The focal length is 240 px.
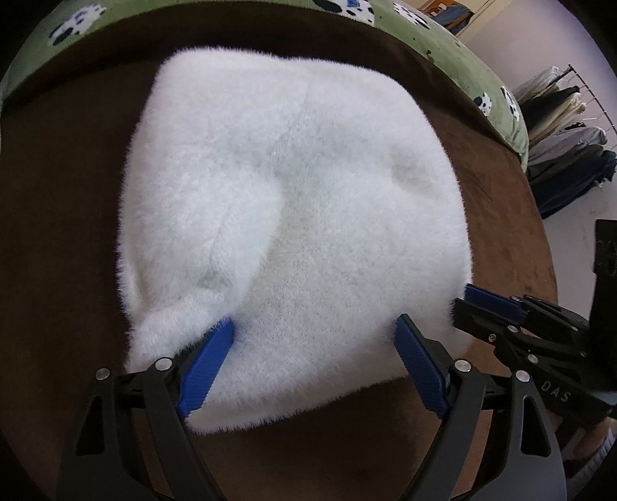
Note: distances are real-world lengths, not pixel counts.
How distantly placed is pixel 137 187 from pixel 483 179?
0.483m

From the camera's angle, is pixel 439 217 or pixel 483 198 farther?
pixel 483 198

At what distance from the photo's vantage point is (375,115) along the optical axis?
0.457ft

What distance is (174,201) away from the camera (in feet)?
0.282

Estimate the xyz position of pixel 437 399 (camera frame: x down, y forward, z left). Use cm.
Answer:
(4.9, 6.1, -4.3)

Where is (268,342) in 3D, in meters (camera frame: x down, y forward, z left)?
(0.041, 0.103, 0.019)

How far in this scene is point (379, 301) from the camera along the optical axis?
0.117 m

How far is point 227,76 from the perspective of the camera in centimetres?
10.2

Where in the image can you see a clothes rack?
(559, 146)

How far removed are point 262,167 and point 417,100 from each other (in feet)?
1.228

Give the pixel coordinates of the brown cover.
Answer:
(58,231)

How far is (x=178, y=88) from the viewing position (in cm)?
9.1

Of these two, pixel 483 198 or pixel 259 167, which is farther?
pixel 483 198

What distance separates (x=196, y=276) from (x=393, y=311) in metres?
0.098

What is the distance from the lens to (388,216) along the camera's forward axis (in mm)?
124

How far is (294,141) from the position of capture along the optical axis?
0.116 meters

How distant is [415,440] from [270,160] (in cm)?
26.0

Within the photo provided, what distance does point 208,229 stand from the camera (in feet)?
0.299

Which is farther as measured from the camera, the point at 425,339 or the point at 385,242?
the point at 385,242

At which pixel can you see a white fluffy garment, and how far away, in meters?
(301, 200), 0.117 meters
